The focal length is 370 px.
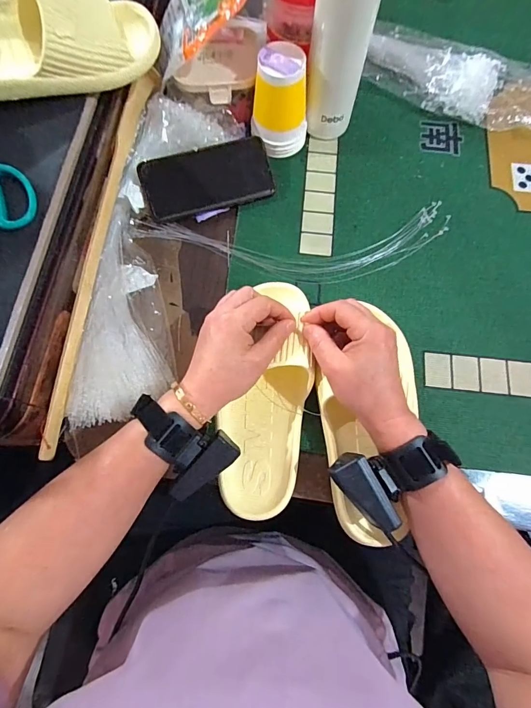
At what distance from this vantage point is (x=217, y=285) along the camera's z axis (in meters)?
0.448

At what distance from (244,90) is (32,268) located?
1.109 feet

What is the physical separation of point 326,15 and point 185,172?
219 millimetres

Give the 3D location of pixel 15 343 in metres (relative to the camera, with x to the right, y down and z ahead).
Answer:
(-0.224, -0.009, 0.333)

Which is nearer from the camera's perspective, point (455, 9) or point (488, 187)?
point (488, 187)

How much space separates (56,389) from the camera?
378 millimetres

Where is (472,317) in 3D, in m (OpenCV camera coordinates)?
(0.245, -0.043, 0.440)

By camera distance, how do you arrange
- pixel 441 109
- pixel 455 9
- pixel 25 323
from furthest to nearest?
pixel 455 9 → pixel 441 109 → pixel 25 323

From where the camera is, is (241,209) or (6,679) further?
(241,209)

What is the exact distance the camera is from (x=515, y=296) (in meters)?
0.448

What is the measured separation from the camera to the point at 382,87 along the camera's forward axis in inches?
20.72

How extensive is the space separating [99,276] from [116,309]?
0.147 feet

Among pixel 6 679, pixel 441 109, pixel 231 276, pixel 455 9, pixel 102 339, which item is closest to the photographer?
pixel 6 679

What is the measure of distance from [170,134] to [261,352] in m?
0.316

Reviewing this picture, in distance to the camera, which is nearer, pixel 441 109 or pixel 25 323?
pixel 25 323

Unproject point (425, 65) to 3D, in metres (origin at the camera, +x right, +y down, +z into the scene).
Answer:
(0.216, -0.390, 0.504)

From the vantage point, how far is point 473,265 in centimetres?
46.0

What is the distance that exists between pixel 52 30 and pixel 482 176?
510mm

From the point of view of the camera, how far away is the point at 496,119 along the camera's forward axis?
507mm

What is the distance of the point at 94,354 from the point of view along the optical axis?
0.390 meters

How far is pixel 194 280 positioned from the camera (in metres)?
0.451

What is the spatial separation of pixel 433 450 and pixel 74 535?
28.6cm

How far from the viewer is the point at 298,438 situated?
1.240 feet
